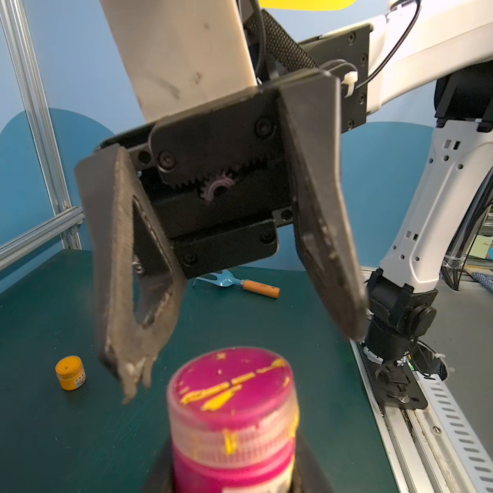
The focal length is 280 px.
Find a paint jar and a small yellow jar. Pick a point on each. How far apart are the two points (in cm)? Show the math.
Paint jar: at (233, 464), depth ≈ 6.0 cm
Small yellow jar: at (70, 372), depth ≈ 37.9 cm
Difference across the image ≈ 23.9 cm
Depth difference = 37.9 − 6.0 = 31.9 cm
Total distance = √(difference across the image² + depth difference²) = √(23.9² + 31.9²) = 39.9 cm
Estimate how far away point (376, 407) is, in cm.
39.7
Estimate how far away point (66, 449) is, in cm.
32.5
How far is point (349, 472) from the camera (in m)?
0.326
